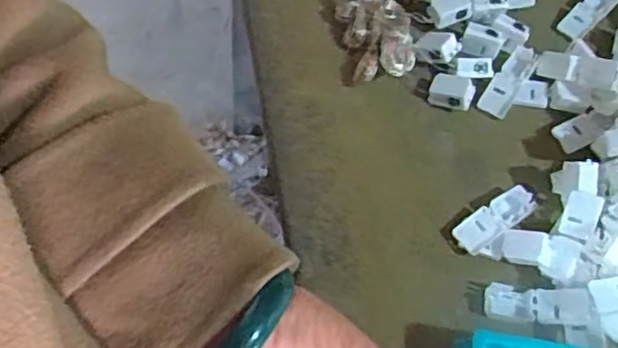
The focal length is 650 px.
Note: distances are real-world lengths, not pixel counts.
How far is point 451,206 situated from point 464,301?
5.9cm

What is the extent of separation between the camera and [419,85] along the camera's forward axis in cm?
42.7

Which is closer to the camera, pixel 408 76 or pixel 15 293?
pixel 15 293

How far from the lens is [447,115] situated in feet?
1.372

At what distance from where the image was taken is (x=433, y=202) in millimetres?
392

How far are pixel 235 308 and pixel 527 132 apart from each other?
0.260m

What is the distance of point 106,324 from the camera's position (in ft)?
0.822

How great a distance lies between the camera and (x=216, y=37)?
1314 millimetres

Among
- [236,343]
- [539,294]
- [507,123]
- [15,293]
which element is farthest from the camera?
[507,123]

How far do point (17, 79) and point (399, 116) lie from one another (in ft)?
0.764

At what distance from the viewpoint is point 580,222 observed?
0.366 meters

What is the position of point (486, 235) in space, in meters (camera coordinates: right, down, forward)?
(0.104, 0.036, 0.377)

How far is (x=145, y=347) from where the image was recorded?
9.68 inches

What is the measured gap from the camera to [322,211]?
1.256ft

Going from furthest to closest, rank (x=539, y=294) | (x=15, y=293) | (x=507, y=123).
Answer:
(x=507, y=123) > (x=539, y=294) > (x=15, y=293)

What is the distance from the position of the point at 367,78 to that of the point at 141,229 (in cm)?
22.0

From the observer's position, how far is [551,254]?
0.362 metres

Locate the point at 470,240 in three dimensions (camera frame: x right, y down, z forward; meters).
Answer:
(0.094, 0.039, 0.378)

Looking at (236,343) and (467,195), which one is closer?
(236,343)

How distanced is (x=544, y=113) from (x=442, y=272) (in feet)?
0.443

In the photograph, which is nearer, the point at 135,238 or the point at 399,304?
the point at 135,238

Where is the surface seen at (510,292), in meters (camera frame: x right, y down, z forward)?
(0.114, 0.067, 0.364)

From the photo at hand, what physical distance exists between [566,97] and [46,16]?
31.7 cm
